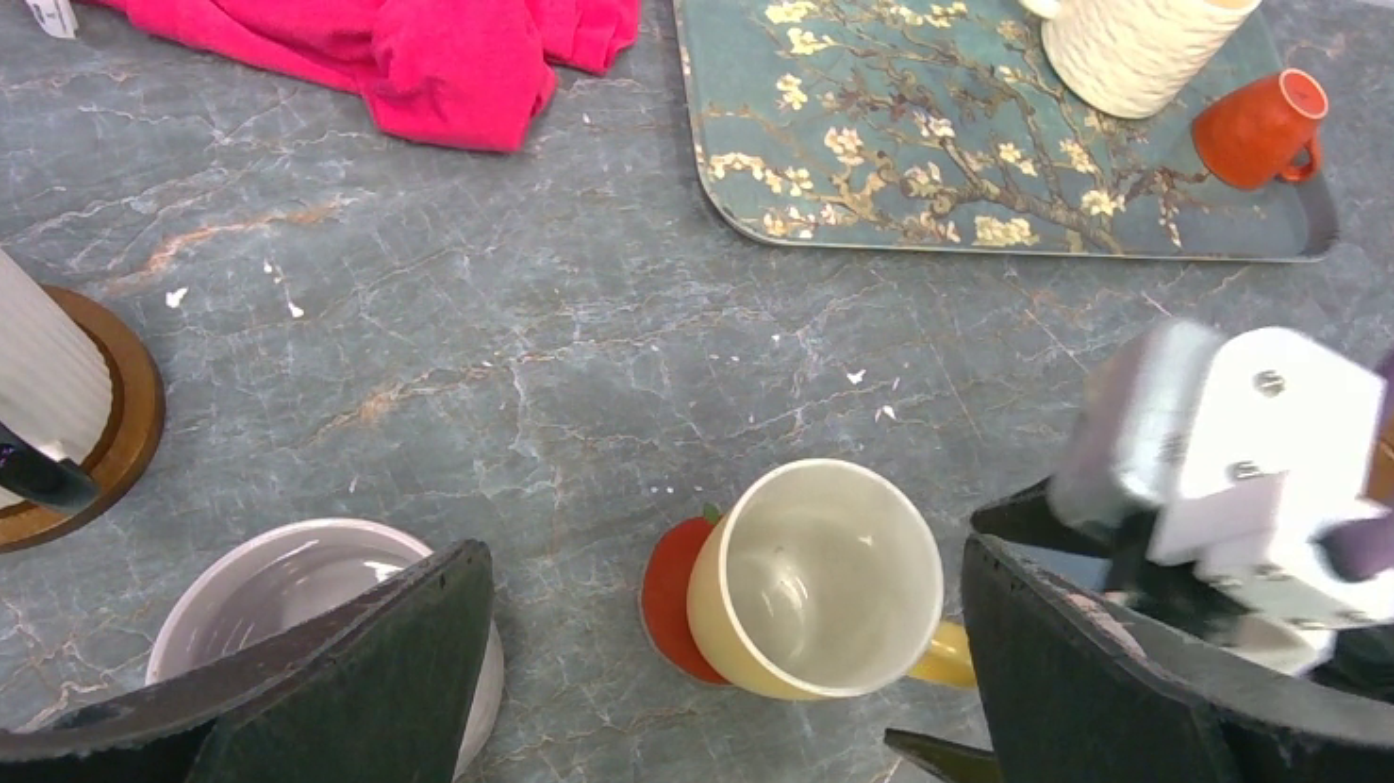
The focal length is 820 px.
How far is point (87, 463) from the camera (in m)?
0.305
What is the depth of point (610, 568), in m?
0.361
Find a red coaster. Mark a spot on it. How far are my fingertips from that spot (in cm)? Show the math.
Where the fingertips would meet: pixel (723, 557), depth ≈ 14.9 cm
Red coaster: pixel (678, 548), depth ≈ 37.0 cm
Ahead = object depth − fingertip depth = 37.0 − 14.9 = 22.1 cm
Right of the fingertips ≈ -2.3 cm
Down from the fingertips ≈ 2.3 cm
Straight-line distance = √(ahead² + right² + down²) = √(22.1² + (-2.3)² + 2.3²) = 22.3 cm
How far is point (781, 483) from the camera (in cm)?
29.0
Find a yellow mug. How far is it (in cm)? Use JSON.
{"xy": [817, 570], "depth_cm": 35.6}
